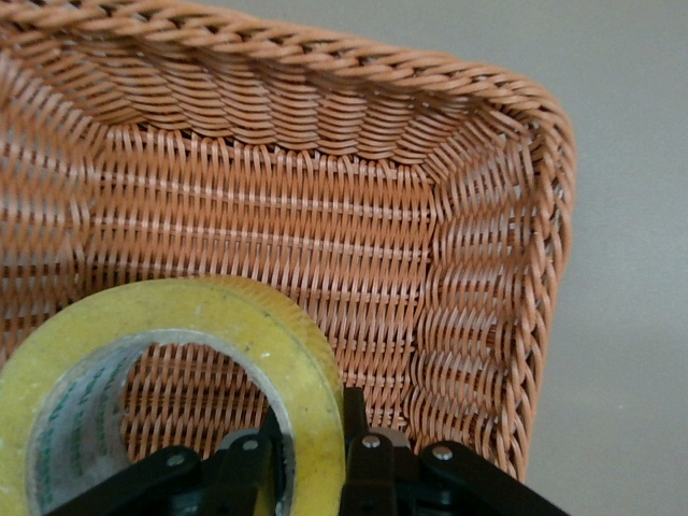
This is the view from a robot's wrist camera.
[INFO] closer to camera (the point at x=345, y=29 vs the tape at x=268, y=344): tape at x=268, y=344
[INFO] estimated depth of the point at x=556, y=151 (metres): 0.160
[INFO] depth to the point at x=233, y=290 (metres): 0.120
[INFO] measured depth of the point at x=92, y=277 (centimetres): 20.6
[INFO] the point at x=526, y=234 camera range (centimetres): 16.9
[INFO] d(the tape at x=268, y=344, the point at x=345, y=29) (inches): 7.1
